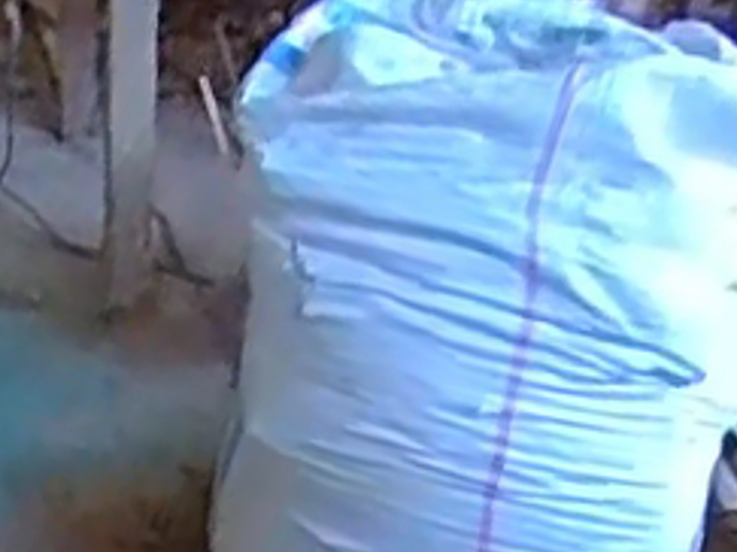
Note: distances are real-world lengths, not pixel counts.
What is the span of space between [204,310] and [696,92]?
929mm

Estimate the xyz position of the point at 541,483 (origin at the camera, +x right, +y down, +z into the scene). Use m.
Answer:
(0.140, 0.170, 1.436)

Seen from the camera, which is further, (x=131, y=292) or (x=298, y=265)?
(x=131, y=292)

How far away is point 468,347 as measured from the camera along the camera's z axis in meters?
1.383

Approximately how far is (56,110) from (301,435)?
1372 mm

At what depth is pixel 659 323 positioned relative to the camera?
1408mm

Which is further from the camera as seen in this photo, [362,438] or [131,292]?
[131,292]

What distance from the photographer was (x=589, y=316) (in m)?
1.383

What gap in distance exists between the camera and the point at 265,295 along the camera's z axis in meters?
1.452

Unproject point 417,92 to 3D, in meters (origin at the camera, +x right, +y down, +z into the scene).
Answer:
(0.038, -0.146, 1.388)

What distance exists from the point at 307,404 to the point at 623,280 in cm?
28.0

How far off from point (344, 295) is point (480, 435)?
15.8cm

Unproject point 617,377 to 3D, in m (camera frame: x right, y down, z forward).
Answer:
(0.195, 0.081, 1.402)

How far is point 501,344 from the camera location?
1378 mm

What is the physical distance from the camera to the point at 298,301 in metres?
1.409

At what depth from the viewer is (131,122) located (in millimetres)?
2340

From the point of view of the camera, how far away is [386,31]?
4.743ft

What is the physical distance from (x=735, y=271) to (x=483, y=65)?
0.260 metres

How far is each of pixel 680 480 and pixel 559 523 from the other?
0.116m

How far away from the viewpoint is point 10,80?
2.665 metres

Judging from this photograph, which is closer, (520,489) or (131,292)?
(520,489)
